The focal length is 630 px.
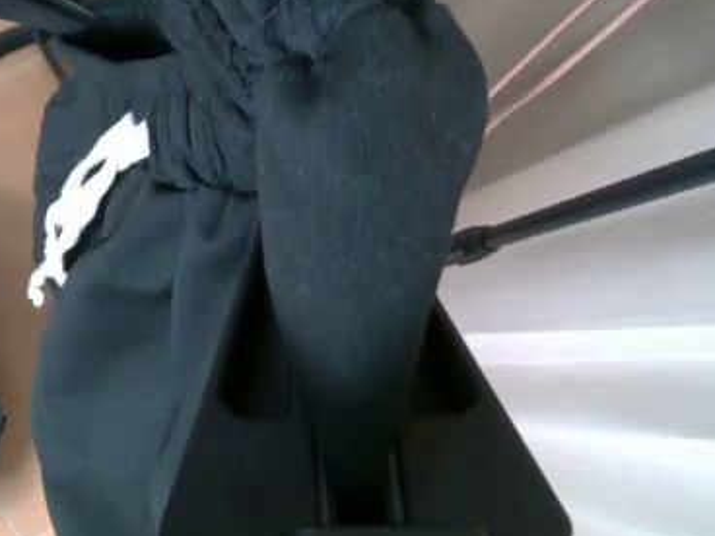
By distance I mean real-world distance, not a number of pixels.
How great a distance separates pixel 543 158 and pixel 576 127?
60 millimetres

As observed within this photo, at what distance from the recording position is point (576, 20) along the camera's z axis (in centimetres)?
69.0

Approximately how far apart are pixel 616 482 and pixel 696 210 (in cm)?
50.8

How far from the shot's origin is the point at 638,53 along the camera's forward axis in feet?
2.118

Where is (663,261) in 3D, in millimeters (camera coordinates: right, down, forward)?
(337, -8, 746)

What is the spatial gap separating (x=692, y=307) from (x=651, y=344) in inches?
3.64

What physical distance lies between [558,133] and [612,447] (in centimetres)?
49.7

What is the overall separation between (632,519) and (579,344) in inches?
13.96

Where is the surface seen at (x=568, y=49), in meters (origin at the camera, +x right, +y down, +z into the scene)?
(0.229, -0.240, 0.713)

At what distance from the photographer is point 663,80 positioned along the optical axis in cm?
63.0

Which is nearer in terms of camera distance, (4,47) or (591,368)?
(591,368)

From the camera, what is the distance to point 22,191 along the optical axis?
46.72 inches

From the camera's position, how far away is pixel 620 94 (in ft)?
2.209

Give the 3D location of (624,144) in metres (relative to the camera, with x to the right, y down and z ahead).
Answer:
(0.280, -0.131, 0.701)

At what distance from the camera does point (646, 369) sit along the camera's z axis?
84.5 cm

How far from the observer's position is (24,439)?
1135mm

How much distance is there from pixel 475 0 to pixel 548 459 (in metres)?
0.775

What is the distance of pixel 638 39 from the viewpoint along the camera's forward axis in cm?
64.1

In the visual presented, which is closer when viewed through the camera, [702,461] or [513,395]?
[702,461]

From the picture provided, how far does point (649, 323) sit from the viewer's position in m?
0.771

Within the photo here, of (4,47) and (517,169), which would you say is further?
(4,47)
